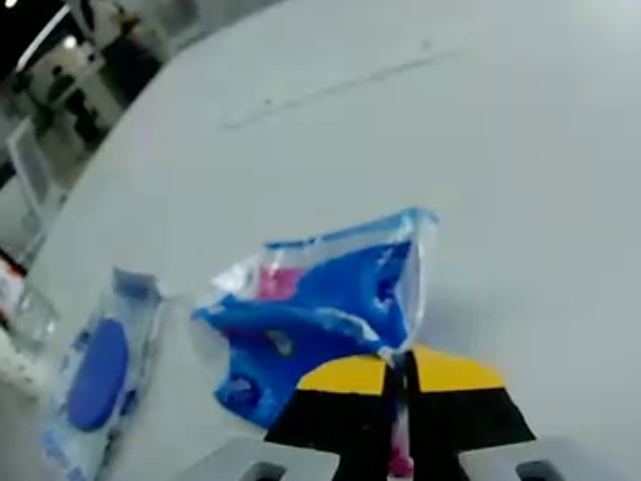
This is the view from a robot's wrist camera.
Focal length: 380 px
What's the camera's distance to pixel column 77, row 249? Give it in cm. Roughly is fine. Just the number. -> 46
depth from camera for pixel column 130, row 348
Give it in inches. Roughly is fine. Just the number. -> 11
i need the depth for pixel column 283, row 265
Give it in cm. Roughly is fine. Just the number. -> 19
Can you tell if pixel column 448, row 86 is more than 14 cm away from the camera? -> yep
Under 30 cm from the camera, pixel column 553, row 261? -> yep
